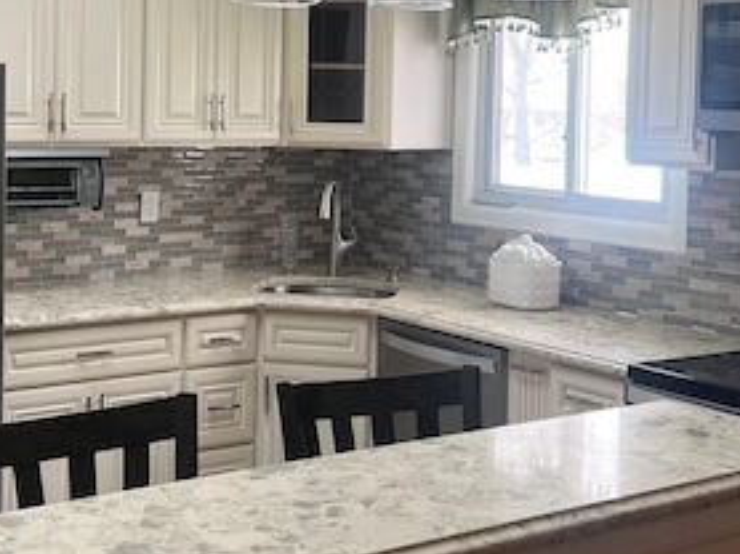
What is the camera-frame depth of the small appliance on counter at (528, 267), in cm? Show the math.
Opposite edges: (524, 233), (524, 310)
True span parallel to the image plane: about 25.4 cm
Span in the image = 310 - 233 = 77 px
Focal length: about 1190 px
Depth = focal length * true span / span in the image = 1190 * 25.4 / 77 = 392.5 cm
